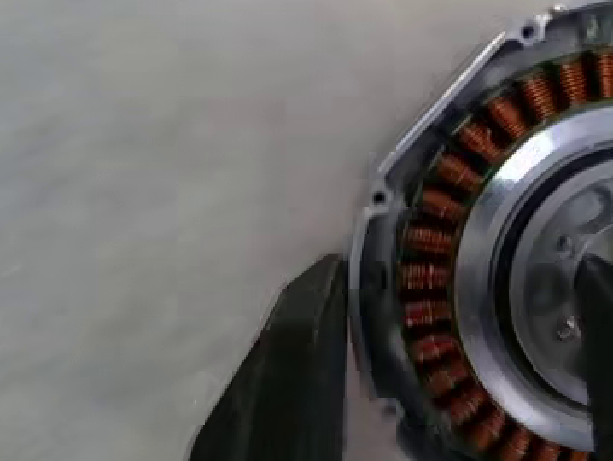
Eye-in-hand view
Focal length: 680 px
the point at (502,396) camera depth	0.099 metres
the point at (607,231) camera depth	0.097 metres
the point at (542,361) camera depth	0.099 metres
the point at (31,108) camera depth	0.107 metres
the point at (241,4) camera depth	0.115 metres
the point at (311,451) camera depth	0.069 metres
